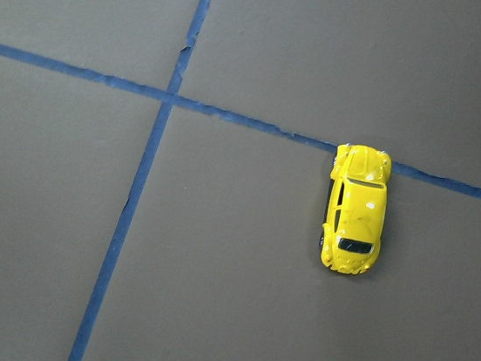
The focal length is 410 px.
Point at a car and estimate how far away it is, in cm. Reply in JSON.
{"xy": [356, 200], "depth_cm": 31.2}
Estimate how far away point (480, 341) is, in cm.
33.6
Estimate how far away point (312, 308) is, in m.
0.331
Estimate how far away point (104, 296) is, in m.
0.320
